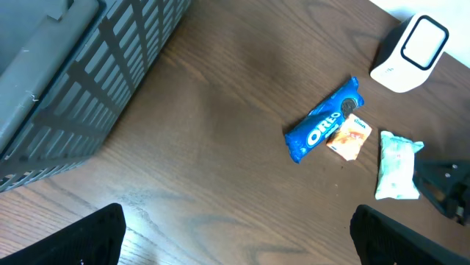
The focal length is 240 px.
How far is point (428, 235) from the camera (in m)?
0.477
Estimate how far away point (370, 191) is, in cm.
45.7
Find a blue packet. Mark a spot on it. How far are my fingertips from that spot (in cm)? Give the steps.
Where the fingertips would meet: pixel (234, 217), depth ~ 9.5 cm
Blue packet: pixel (325, 118), depth ~ 41.1 cm
Forward = object depth - fingertip depth = 41.1 - 9.5 = 31.6 cm
Right of the fingertips ~ 15.5 cm
Down from the fingertips ~ -5.8 cm
Distance = sqrt(forward**2 + right**2 + down**2) = sqrt(31.6**2 + 15.5**2 + (-5.8)**2) = 35.7 cm
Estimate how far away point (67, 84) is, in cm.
15.9
